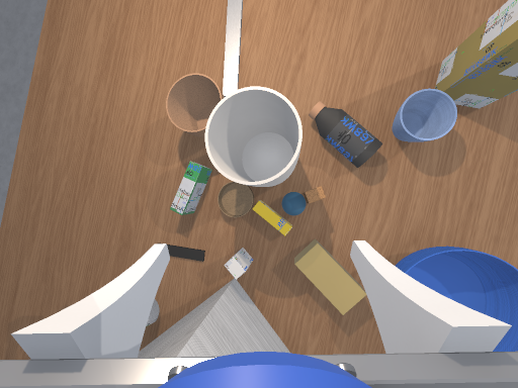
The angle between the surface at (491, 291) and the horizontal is 57°.
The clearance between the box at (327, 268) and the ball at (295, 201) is 2 inches.
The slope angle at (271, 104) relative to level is 89°.
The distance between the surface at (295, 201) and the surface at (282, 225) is 2 inches.
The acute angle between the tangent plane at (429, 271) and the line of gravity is 90°.
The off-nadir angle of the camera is 9°.
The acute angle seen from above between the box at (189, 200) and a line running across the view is 66°.
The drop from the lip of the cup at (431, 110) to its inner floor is 2 inches.
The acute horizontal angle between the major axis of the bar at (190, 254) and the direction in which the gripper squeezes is 8°.
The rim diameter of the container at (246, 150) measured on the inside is 4 inches.
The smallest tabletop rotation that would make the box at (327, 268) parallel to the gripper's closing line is 47°.
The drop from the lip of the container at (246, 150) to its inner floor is 6 inches.
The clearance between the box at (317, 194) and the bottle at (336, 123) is 3 inches.
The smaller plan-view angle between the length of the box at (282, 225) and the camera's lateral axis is 39°.
